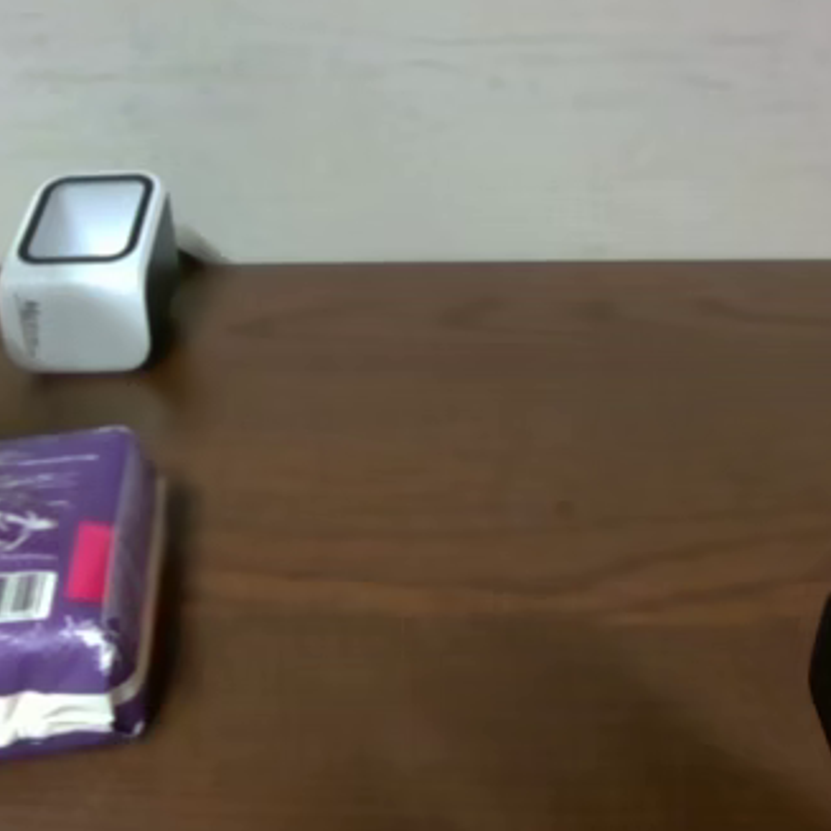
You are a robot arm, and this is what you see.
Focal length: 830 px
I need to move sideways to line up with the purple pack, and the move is 4.9 inches to the left.
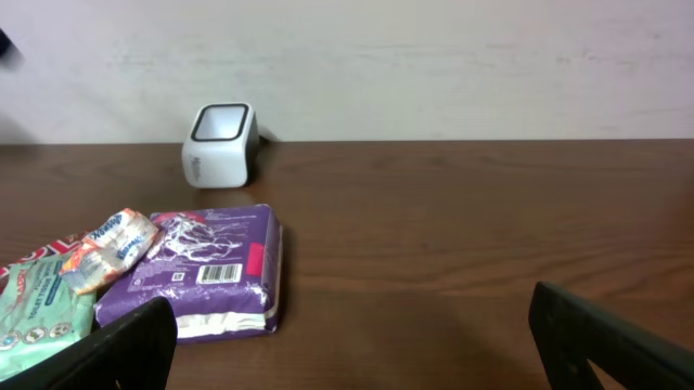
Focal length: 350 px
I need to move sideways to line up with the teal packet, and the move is 9.2 inches to the left.
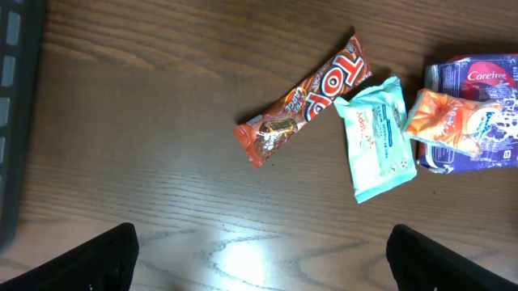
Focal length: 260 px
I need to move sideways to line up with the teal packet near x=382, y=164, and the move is 5.4 inches to the right.
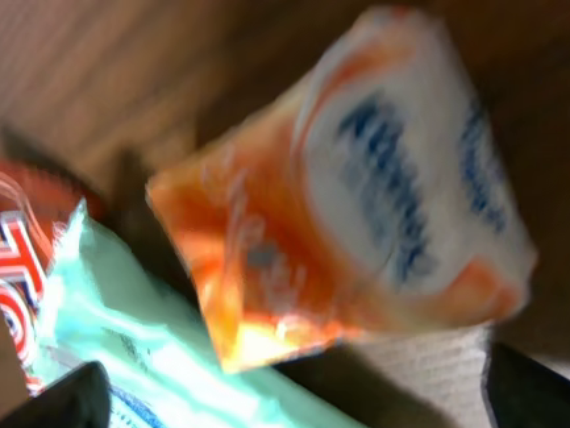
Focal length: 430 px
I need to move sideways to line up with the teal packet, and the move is 0.8 inches to the left.
